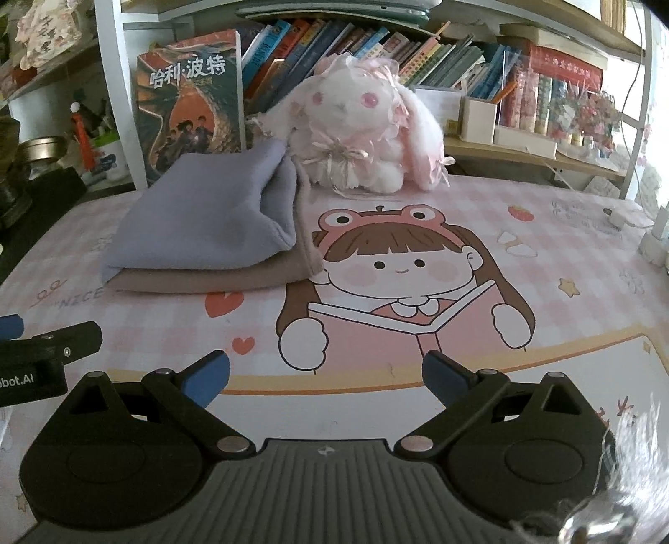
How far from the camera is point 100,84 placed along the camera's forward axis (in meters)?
0.539

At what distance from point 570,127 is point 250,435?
0.635 meters

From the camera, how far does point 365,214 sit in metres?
0.335

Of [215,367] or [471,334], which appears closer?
[215,367]

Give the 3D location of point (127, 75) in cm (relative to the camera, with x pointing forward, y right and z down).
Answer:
(32.7, -29.6, -30.7)

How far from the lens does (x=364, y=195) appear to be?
36.9 centimetres

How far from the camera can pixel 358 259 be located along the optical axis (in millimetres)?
276

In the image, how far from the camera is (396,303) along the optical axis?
0.233 metres

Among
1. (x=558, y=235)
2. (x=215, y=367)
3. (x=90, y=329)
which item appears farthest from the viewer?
(x=558, y=235)

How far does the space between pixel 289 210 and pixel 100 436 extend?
0.217 m

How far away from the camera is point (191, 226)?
241mm

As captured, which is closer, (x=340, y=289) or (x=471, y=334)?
(x=471, y=334)

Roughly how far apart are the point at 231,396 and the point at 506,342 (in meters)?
0.193

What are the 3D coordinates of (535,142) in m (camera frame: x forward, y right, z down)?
(0.394, 0.351, -0.226)

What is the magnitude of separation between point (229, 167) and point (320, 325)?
8.41 inches

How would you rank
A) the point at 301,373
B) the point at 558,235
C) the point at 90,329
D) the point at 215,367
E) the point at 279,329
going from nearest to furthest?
the point at 215,367
the point at 90,329
the point at 301,373
the point at 279,329
the point at 558,235

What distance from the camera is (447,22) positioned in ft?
1.125

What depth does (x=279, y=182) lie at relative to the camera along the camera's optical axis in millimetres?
285

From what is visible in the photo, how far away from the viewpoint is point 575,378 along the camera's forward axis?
0.536 ft

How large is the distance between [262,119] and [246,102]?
79 mm

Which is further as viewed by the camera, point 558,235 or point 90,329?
point 558,235

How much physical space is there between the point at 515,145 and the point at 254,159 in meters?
0.408

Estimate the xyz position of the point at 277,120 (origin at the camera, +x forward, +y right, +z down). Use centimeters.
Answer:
(36.5, -6.0, -20.5)
